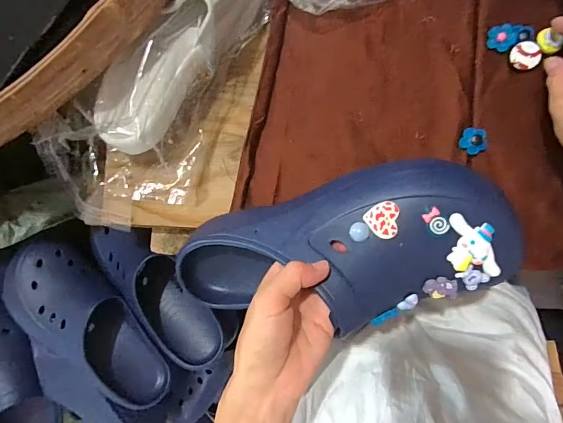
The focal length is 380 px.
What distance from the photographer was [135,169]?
41.5 cm

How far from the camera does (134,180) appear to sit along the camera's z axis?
0.413m

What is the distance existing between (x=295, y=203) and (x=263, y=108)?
11.8cm

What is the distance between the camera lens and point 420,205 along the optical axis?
298 millimetres

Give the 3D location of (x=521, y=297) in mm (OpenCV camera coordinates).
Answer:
(307, 110, 493)

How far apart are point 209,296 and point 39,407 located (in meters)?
0.492

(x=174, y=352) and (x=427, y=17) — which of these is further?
(x=174, y=352)

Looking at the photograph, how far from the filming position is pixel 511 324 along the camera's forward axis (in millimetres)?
455

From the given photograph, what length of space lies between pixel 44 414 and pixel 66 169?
470mm

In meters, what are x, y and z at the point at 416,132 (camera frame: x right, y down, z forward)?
(0.135, -0.079, 0.383)

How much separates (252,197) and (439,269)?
7.51 inches

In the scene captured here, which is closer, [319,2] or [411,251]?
[411,251]

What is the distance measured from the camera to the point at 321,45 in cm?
40.4

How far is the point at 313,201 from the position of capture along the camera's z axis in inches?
13.19

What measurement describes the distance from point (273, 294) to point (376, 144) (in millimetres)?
205

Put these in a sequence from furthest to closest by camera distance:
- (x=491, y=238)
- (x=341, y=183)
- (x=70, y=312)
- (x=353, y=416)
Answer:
(x=70, y=312) > (x=353, y=416) > (x=341, y=183) > (x=491, y=238)

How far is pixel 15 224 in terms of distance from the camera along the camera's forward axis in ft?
2.685

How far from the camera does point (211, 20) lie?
33.6cm

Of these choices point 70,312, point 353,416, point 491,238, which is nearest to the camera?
point 491,238

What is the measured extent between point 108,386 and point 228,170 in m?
0.398

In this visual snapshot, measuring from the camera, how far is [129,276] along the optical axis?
1.841 feet

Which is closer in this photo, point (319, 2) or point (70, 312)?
point (319, 2)

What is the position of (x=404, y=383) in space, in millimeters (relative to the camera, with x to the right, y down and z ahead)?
(126, 176, 392)
